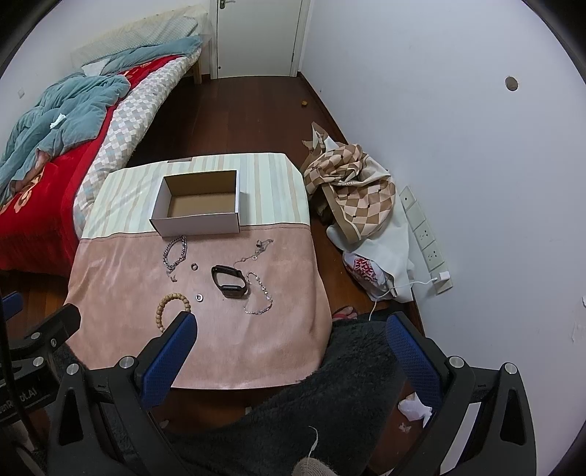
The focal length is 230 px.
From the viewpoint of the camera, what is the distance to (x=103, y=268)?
0.365 meters

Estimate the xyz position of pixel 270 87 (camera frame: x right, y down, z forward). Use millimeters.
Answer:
(-193, -1495, 1704)

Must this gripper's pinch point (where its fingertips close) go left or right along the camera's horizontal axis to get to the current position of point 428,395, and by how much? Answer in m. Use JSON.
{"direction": "right", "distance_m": 0.050}

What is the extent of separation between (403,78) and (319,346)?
0.981 m

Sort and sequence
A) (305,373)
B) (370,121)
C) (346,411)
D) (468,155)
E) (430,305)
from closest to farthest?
(346,411) < (305,373) < (468,155) < (430,305) < (370,121)

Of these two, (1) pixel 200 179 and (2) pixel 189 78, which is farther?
(2) pixel 189 78

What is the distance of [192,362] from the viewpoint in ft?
1.060

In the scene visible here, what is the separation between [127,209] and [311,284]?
468 mm

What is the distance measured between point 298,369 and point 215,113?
1704 mm

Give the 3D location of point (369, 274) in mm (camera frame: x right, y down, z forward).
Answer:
(268, 86, 741)

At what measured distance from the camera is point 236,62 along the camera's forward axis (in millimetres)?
1639

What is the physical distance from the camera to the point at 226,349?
0.345 metres

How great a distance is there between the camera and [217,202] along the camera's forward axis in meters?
0.479

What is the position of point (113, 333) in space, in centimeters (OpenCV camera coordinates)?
(-34.4, 16.4, 31.2)

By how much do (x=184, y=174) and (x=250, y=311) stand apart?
12.38 inches

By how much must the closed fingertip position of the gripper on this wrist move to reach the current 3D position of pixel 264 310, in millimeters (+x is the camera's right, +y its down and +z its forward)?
(-48, 71, 257)

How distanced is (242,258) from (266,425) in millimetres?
299

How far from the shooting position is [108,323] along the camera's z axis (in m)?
0.318

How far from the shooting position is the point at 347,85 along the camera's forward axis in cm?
107.0

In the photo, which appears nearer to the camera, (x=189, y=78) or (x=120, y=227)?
(x=120, y=227)

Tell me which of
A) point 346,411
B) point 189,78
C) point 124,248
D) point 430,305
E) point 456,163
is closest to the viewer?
point 346,411

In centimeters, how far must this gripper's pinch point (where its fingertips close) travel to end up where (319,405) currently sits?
22.0

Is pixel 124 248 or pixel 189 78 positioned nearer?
pixel 124 248

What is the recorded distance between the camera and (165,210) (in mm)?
439

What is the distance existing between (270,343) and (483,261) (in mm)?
621

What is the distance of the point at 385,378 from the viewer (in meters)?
0.260

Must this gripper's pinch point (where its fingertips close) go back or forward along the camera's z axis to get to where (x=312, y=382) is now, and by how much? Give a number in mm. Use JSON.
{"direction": "forward", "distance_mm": 158}
